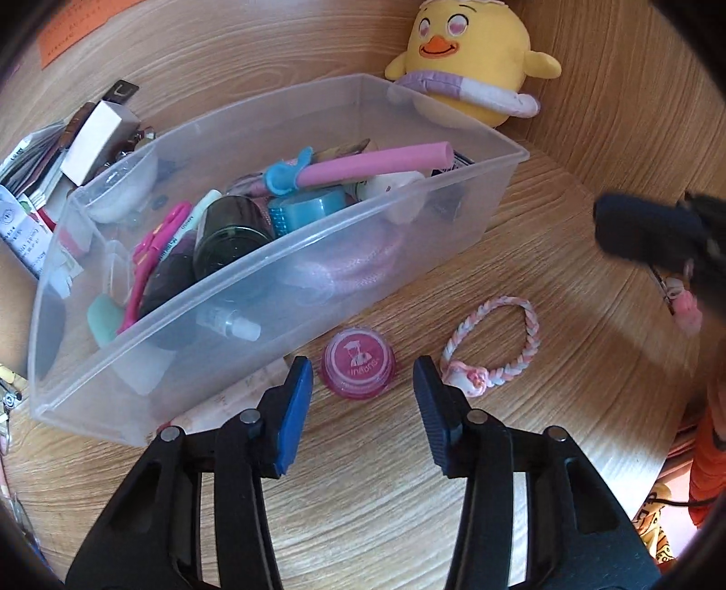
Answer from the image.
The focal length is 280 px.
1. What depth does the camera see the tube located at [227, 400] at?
10.9 centimeters
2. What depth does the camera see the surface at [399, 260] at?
12.8 centimeters
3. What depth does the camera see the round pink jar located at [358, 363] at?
12.0 centimeters
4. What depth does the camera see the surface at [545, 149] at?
26.4 centimeters
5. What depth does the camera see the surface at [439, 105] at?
14.4 centimeters
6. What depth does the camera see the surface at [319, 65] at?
24.3 centimeters
